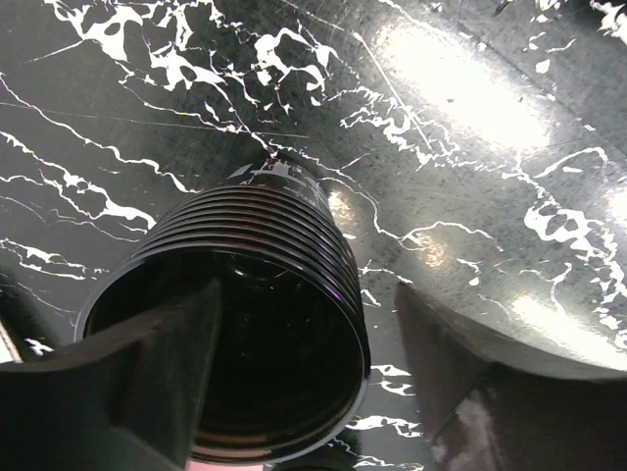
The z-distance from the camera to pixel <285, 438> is 139 mm.
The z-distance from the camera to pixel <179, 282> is 170 mm.
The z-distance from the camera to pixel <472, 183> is 234 mm.
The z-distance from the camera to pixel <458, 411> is 89 mm.
